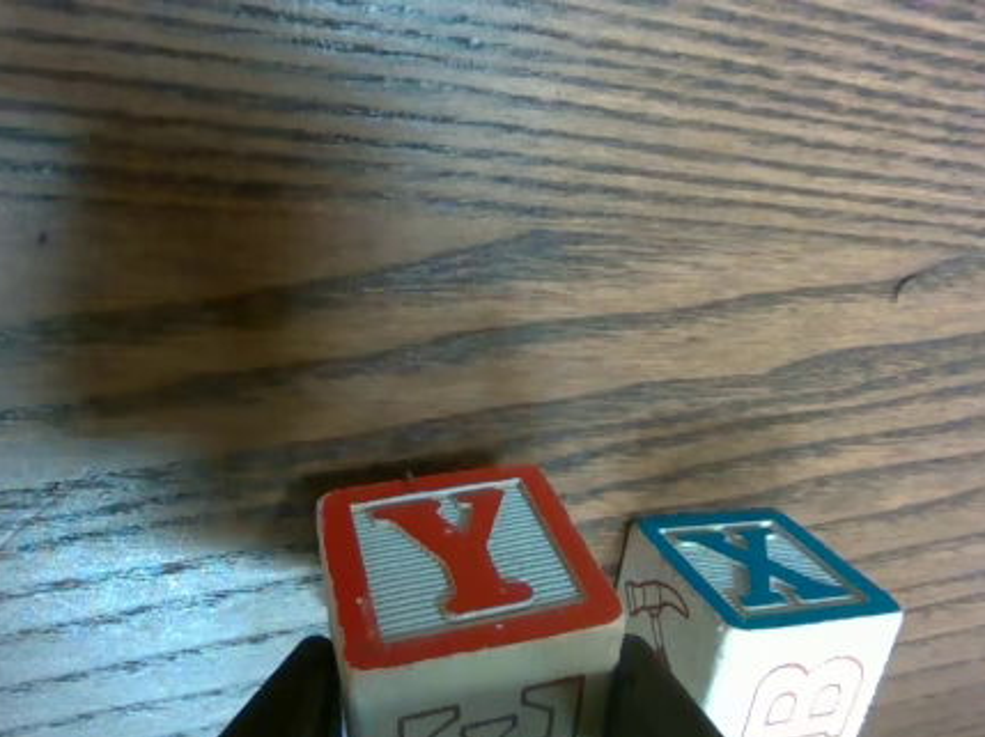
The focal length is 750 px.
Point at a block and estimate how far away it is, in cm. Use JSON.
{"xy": [474, 600], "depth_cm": 8.4}
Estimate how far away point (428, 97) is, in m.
0.090
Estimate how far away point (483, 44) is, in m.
0.089
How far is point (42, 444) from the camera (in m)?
0.093
